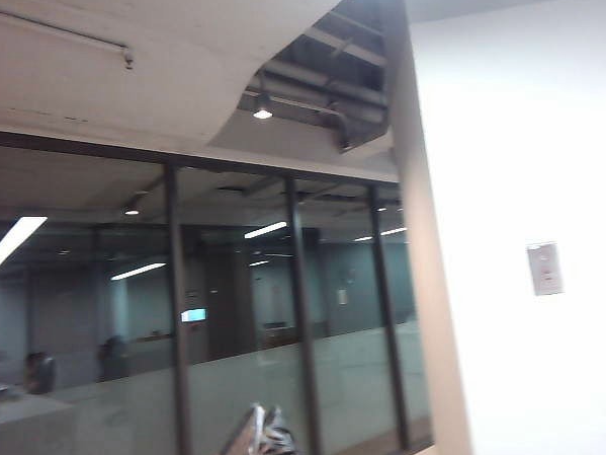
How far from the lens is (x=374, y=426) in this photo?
3997 millimetres

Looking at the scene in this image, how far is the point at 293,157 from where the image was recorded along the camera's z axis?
3844 millimetres

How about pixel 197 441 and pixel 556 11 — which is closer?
pixel 556 11

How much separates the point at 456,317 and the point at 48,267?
97.75 inches

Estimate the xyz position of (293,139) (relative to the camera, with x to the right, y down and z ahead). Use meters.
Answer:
(-0.077, -0.748, 3.908)

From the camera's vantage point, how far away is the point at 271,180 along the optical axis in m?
3.996

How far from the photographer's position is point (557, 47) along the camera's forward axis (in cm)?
216.9

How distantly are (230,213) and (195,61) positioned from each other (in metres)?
1.638

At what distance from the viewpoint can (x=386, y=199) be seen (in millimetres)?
4875

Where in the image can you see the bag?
[282,449]

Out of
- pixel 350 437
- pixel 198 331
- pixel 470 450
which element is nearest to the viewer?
pixel 470 450

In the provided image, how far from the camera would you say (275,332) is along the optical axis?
3.636 m

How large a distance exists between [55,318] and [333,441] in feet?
7.445

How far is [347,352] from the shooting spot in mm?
4028

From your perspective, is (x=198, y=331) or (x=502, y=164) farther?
(x=198, y=331)

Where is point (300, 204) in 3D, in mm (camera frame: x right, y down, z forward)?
(-18, -210, 4145)

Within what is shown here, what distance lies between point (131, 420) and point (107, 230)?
126.4 cm

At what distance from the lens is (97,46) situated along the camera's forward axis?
6.710ft
